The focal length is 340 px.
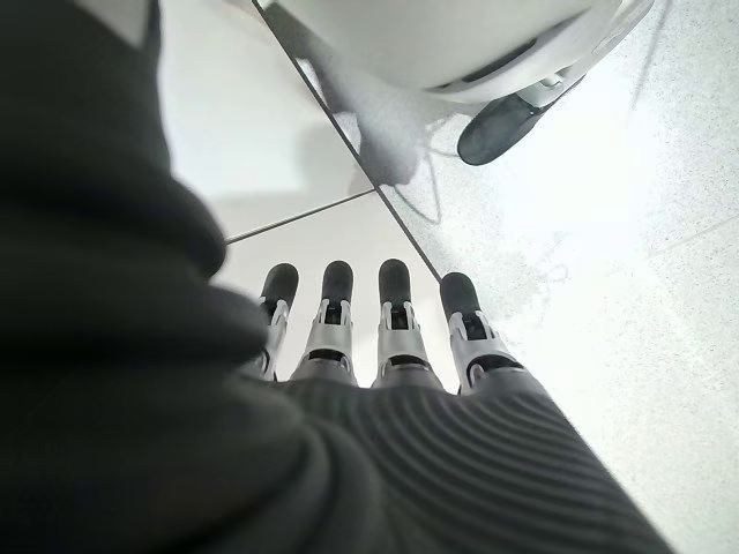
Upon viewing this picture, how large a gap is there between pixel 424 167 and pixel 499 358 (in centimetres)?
47.9

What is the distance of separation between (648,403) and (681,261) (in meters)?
0.21

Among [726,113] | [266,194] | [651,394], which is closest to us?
[266,194]

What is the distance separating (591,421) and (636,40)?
0.52 meters

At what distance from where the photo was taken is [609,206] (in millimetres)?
464

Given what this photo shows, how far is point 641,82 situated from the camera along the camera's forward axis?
0.41m

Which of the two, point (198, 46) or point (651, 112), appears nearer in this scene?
point (198, 46)

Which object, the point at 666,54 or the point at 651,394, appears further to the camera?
the point at 651,394

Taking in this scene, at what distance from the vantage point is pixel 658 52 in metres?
0.40

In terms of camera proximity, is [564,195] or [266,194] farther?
[564,195]

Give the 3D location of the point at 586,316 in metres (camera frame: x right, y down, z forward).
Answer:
(0.366, 0.057, 0.508)

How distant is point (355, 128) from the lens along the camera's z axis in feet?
1.73

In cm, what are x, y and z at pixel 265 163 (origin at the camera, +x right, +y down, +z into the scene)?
(-6.5, -10.2, 30.4)

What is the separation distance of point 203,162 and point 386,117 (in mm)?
352

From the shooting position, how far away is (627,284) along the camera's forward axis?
0.48 metres

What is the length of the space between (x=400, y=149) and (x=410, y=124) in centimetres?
3.7

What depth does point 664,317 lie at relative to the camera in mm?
473

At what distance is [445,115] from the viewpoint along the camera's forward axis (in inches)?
19.38

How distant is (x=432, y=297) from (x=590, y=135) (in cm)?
29.8

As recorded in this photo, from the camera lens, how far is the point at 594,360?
1.689 feet

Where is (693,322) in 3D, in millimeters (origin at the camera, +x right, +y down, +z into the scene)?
(485, 61, 461)

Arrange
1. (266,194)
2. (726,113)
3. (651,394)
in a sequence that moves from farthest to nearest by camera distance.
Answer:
(651,394) > (726,113) > (266,194)

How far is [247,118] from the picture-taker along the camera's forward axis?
0.32 meters
